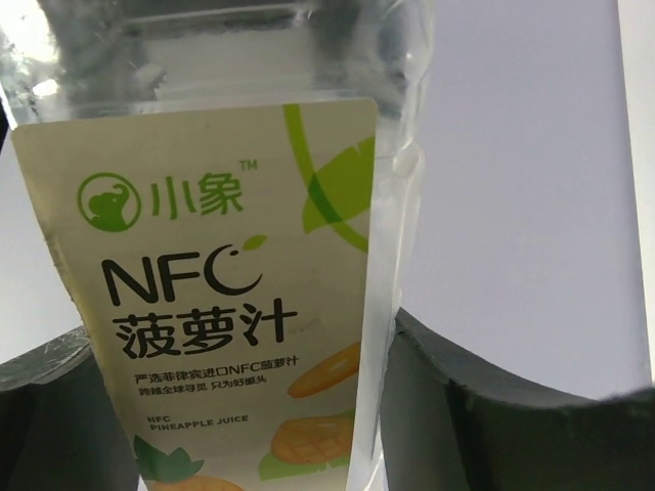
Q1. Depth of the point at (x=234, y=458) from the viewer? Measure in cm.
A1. 9.8 cm

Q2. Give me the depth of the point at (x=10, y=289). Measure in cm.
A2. 75.9 cm

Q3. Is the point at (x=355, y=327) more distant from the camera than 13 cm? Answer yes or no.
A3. No

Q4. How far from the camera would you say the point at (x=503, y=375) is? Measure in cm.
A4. 8.4 cm

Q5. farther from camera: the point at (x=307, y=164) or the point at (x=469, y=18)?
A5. The point at (x=469, y=18)

